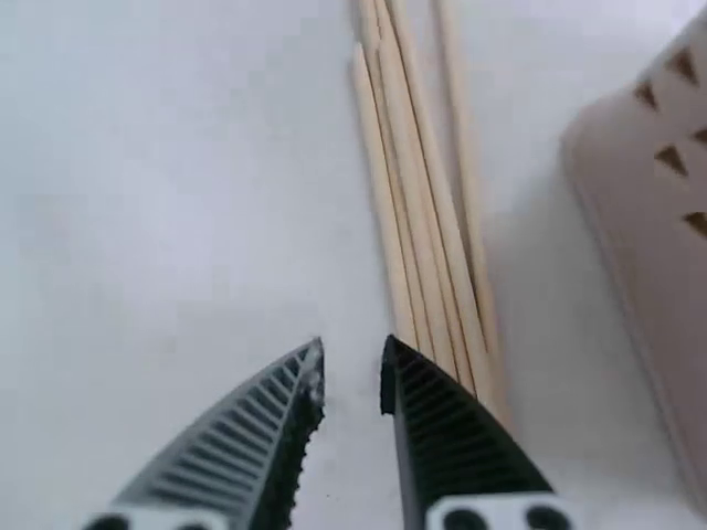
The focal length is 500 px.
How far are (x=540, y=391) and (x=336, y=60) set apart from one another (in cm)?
13.9

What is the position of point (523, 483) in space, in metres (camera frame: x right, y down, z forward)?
(0.027, 0.035, 0.081)

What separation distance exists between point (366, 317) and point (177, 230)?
0.078 metres

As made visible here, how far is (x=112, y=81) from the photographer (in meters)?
0.201

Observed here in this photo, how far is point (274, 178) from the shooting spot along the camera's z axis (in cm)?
18.5

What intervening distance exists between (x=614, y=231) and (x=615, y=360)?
4.3 cm

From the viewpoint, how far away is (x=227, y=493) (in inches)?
3.20

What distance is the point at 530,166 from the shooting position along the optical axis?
17.5 cm

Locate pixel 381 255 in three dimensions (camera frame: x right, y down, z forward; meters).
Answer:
(0.009, -0.004, 0.178)

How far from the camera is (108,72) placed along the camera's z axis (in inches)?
7.92

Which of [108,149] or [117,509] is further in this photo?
[108,149]

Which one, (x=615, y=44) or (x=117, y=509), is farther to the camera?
(x=615, y=44)

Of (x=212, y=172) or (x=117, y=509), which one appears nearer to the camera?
(x=117, y=509)

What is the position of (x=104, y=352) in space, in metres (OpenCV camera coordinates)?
(-0.094, 0.032, 0.187)

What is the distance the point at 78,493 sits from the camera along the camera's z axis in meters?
0.184

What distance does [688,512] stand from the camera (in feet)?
0.526

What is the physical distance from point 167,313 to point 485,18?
0.516 ft

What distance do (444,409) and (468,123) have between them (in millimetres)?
112

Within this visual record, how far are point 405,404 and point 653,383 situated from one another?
4.15 inches

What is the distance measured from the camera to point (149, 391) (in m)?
0.183

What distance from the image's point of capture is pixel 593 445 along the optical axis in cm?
16.5
